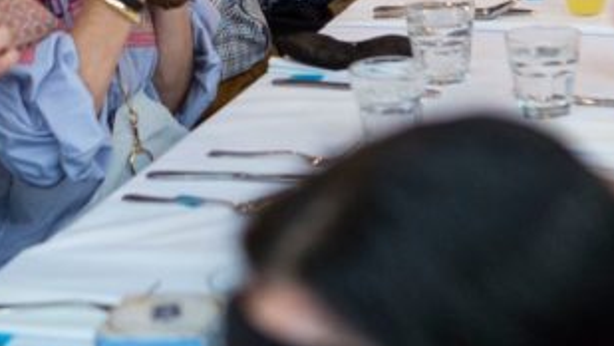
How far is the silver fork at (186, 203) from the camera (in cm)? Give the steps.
Opposite edges: (122, 200), (268, 203)
Actual span parallel to the image plane ≈ 17.7 cm
Apparent span = √((268 − 122)² + (203 − 200)²) = 146 px
Focal length ≈ 2030 px
Distance = focal length × actual span ÷ apparent span = 2030 × 17.7 ÷ 146 = 246.1 cm
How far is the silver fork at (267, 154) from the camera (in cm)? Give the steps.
Opposite edges: (211, 150), (328, 161)
Actual span parallel to the image plane ≈ 15.2 cm
Apparent span = √((328 − 211)² + (161 − 150)²) = 118 px
Distance = focal length × actual span ÷ apparent span = 2030 × 15.2 ÷ 118 = 261.5 cm
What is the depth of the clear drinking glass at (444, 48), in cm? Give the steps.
Opposite edges: (439, 1), (439, 86)
Actual span parallel to the image plane ≈ 11.8 cm
Apparent span = 86 − 1 = 85 px
Distance = focal length × actual span ÷ apparent span = 2030 × 11.8 ÷ 85 = 281.8 cm
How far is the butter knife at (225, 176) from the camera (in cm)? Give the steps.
Opposite edges: (145, 174), (303, 178)
Actual span parallel to the image plane ≈ 19.8 cm
Apparent span = √((303 − 145)² + (178 − 174)²) = 158 px
Distance = focal length × actual span ÷ apparent span = 2030 × 19.8 ÷ 158 = 254.4 cm
